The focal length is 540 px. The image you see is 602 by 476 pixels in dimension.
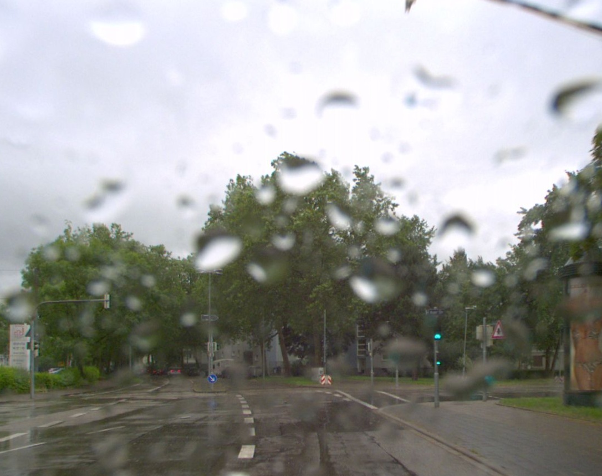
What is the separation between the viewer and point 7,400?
27.0m

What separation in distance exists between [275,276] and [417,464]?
127 ft

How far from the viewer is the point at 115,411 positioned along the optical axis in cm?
1848

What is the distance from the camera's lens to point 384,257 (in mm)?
44233

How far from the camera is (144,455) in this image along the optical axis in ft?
29.1

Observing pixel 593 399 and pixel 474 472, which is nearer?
pixel 474 472

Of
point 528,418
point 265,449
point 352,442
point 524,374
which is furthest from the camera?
point 524,374

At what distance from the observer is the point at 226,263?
48.6 metres

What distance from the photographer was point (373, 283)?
168 ft

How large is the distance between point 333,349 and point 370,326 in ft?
76.8

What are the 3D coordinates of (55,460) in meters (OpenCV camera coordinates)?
(-4.06, 3.60, 8.52)

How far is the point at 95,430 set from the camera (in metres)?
12.8

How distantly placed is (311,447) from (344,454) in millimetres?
1058

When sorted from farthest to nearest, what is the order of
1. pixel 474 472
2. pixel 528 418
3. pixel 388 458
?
pixel 528 418, pixel 388 458, pixel 474 472

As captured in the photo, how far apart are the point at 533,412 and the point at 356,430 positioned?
5949mm

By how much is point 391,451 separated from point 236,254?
131 ft

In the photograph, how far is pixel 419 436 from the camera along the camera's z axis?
34.8ft

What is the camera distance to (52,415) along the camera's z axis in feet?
57.6

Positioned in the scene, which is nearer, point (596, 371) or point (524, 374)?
point (596, 371)

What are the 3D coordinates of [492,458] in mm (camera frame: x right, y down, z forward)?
(3018, 3353, 7784)

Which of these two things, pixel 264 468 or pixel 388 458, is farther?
pixel 388 458

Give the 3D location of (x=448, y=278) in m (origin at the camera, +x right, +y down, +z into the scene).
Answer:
(18.70, 5.06, 67.42)

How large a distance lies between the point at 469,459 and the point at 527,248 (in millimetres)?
44581
